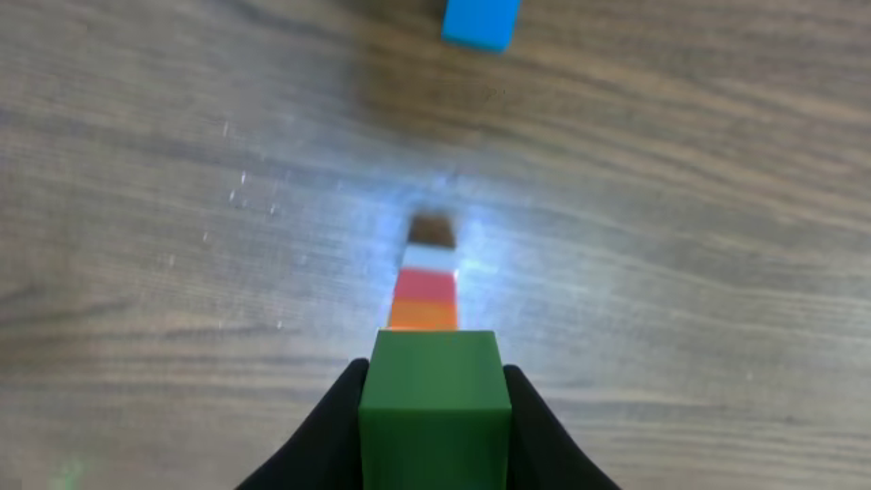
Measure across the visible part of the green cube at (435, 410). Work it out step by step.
Physical size ~ 2.5 cm
Edges: (359, 410), (511, 410)
Size in pixels = 511 - 359 = 152 px
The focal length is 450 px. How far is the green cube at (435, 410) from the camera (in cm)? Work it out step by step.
Distance from the camera = focal length * physical size / size in pixels = 450 * 2.5 / 152 = 7.4 cm
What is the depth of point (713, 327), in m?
0.24
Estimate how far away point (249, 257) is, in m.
0.23
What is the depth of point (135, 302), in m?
0.24
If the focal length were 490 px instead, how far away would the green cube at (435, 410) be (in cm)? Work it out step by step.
Distance from the camera = focal length * physical size / size in pixels = 490 * 2.5 / 152 = 8.1 cm
